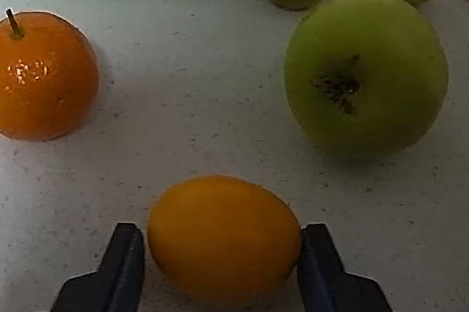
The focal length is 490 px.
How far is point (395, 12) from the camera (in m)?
0.127
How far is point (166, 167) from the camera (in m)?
0.148
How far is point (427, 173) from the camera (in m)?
0.150
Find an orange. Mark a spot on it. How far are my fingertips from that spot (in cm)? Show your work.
Where the fingertips would meet: at (218, 240), depth ≈ 13.1 cm
Orange: at (35, 71), depth ≈ 13.0 cm
Forward = object depth - fingertip depth = 13.0 - 13.1 = -0.1 cm
Right of the fingertips ≈ -5.2 cm
Down from the fingertips ≈ -4.7 cm
Straight-line distance = √(forward² + right² + down²) = √((-0.1)² + (-5.2)² + (-4.7)²) = 7.0 cm
